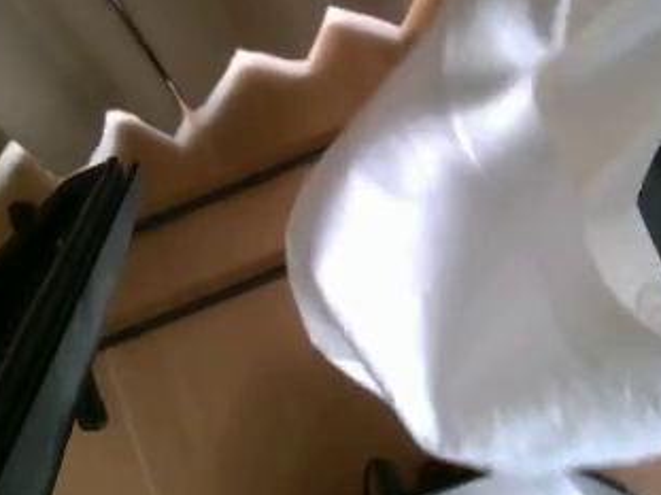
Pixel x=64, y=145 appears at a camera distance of 1.148 m.
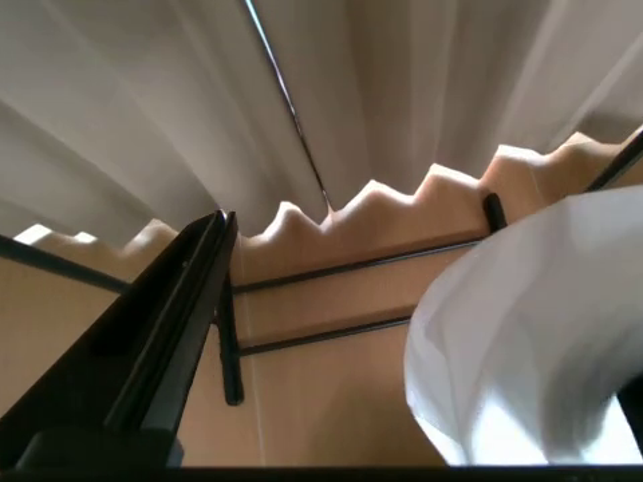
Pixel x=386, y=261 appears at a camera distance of 1.160 m.
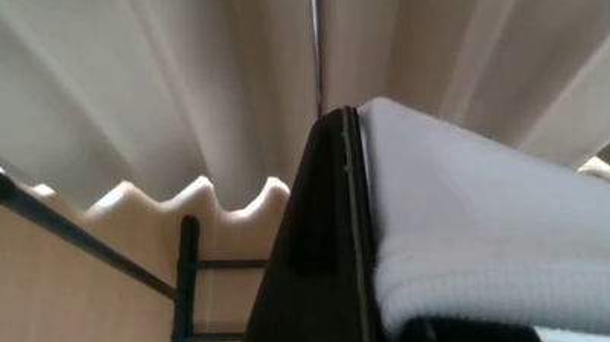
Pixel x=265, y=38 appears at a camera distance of 0.701 m.
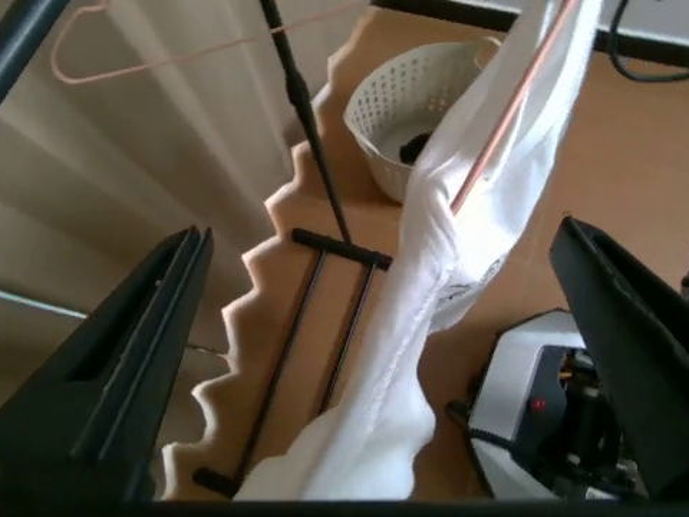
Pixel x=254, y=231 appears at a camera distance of 1.320 m.
